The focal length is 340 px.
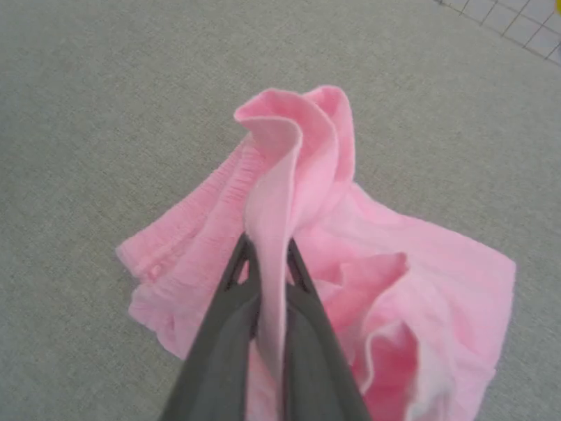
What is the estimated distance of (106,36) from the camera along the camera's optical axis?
25.6cm

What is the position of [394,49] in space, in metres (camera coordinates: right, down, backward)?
(0.092, -0.129, -0.282)

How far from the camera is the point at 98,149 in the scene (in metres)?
0.217

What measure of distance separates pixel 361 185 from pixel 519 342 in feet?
0.399

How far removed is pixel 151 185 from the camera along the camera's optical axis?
21.0 cm

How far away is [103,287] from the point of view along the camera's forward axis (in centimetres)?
18.8

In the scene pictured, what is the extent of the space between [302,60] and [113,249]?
0.628 ft

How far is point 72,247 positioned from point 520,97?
337 mm

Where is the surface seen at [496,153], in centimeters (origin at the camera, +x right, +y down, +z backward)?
(14.9, -3.9, -24.8)

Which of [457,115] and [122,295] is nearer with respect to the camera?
[122,295]

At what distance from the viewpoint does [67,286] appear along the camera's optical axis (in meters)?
0.187

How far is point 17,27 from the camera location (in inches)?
10.04

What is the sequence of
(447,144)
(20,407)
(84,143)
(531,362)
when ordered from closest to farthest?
(20,407), (531,362), (84,143), (447,144)

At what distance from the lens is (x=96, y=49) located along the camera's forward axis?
0.822 feet

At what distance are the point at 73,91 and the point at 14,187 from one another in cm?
7.9

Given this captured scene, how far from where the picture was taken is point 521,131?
0.853 feet

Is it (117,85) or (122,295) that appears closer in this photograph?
(122,295)

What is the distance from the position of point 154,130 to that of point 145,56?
0.070 m

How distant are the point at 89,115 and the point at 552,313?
0.312m

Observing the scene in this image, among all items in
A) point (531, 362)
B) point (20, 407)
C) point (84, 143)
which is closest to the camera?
point (20, 407)

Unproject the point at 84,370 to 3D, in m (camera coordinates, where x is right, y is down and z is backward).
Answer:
(-0.103, 0.085, -0.174)

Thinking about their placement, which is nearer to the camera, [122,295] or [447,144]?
[122,295]

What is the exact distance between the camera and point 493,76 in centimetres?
28.4
